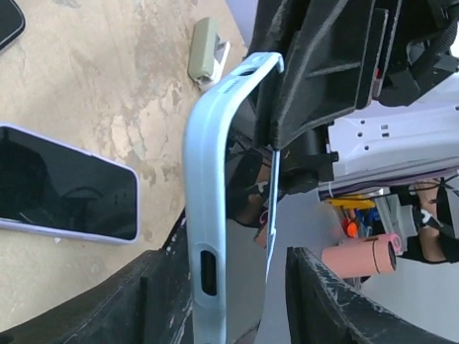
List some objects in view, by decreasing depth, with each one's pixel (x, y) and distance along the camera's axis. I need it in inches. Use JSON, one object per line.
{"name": "pink cylinder", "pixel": [369, 256], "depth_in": 32.3}
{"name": "beige plastic device", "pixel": [209, 53], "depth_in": 22.4}

